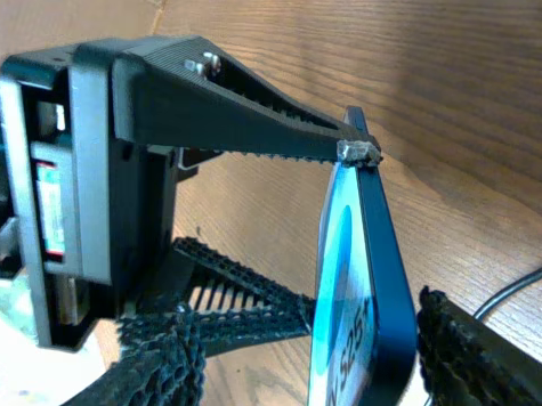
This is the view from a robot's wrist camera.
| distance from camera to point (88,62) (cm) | 8.0 |
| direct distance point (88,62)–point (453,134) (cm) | 22.1 |
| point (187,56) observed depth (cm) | 10.5 |
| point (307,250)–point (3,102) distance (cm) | 25.4 |
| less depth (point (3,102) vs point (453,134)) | point (3,102) |
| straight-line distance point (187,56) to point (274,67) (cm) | 31.4 |
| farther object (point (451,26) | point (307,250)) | point (307,250) |
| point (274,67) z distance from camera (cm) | 40.0 |
